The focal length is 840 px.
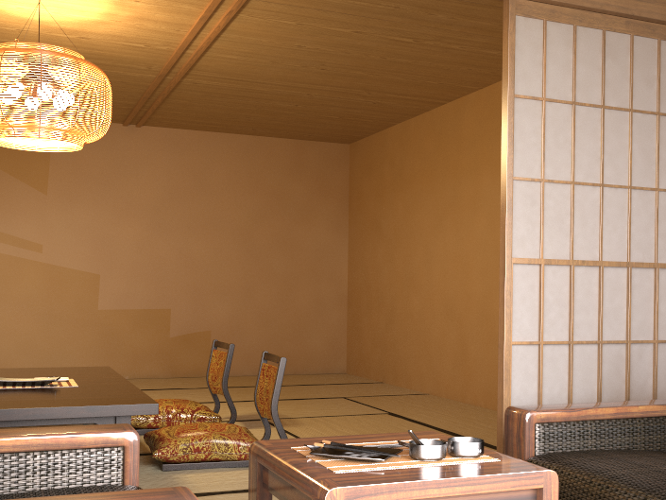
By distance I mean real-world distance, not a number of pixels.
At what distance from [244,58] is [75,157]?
2.94m

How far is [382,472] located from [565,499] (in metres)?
0.75

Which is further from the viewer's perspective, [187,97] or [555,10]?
[187,97]

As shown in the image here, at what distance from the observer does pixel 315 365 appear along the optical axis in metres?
8.95

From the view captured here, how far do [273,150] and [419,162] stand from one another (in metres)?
1.93

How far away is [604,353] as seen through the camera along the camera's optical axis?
3.95m

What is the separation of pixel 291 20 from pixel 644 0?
242 centimetres

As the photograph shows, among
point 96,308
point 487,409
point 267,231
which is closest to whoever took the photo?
point 487,409

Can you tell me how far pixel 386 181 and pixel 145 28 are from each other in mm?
3452

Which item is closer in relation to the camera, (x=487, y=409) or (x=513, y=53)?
(x=513, y=53)

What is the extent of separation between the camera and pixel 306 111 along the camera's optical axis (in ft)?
24.9

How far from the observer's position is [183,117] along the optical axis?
800 centimetres

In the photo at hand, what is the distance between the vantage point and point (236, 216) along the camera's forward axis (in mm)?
8718

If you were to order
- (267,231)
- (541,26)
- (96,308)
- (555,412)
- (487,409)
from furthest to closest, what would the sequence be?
(267,231), (96,308), (487,409), (541,26), (555,412)

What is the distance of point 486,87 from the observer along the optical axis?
21.6ft

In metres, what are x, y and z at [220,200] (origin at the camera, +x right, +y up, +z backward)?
(-1.15, 0.50, -8.67)

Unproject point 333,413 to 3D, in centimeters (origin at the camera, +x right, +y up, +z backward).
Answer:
(0, -119, -603)

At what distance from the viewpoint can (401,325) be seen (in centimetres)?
784

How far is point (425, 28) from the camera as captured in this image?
5192 mm

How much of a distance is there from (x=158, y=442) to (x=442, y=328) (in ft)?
11.5

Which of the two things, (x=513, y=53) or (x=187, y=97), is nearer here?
(x=513, y=53)

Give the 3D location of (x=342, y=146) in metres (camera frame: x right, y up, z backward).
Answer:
(0.11, 1.12, -9.18)

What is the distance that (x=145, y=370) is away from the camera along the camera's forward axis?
27.3 ft
